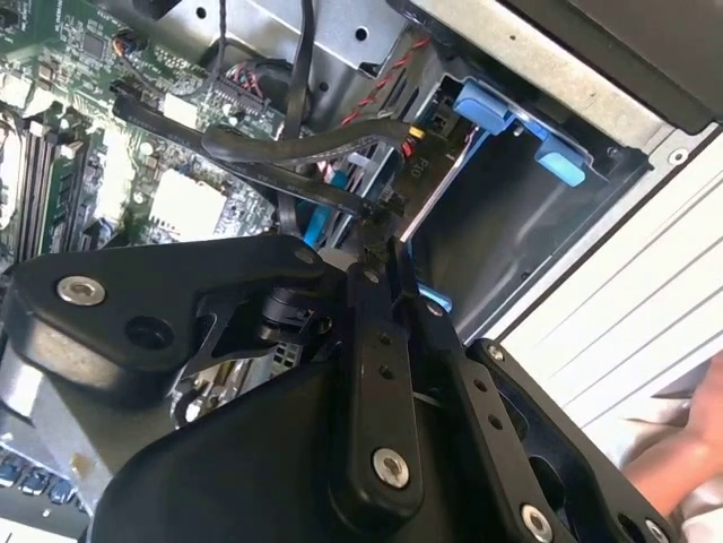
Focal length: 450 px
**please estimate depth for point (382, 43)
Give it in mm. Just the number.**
181

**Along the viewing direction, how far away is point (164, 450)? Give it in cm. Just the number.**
6.1

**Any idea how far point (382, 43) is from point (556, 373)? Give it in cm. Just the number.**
34.6

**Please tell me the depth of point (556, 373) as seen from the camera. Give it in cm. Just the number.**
41.3

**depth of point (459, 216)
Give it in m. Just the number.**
0.252

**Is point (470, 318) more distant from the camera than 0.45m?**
No

